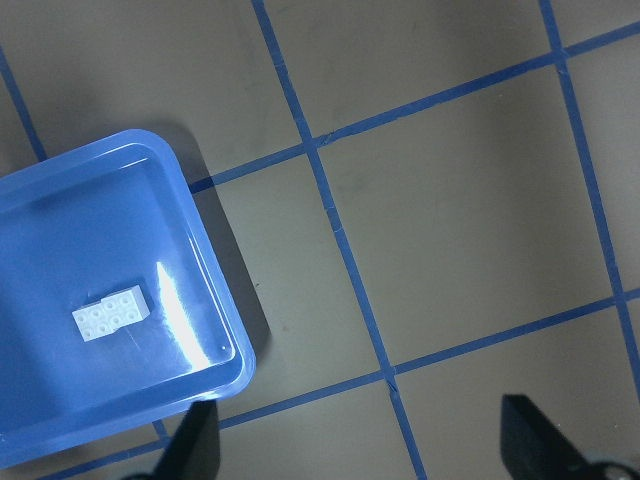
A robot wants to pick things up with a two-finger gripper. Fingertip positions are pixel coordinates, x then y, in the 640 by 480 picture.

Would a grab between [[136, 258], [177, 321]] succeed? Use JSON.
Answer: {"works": false, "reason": "misses"}

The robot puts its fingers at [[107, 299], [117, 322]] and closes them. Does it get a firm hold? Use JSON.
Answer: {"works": false, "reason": "too_narrow"}

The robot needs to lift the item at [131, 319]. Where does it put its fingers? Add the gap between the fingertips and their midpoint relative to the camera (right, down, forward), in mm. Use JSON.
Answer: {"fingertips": [[102, 285], [127, 335]], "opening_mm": 56, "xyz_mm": [-206, 70, 463]}

